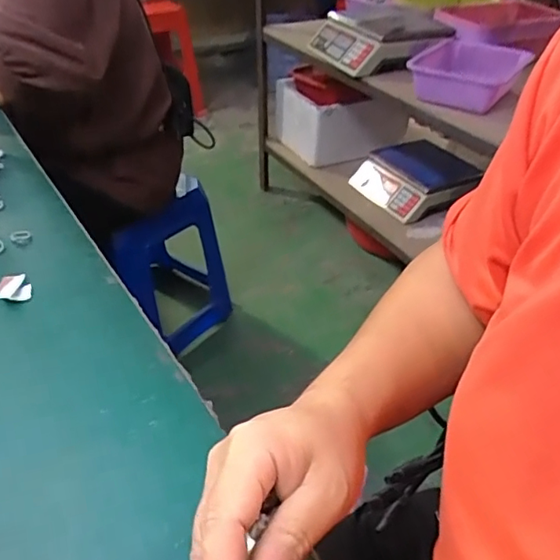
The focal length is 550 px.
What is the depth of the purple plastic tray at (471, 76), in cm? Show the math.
Endpoints: (407, 63), (515, 82)
Real size ≈ 23.5 cm
Apparent size = √((515 - 407)² + (82 - 63)²) = 110 px
Distance from the camera = focal length × real size / apparent size = 550 × 23.5 / 110 = 117.5 cm
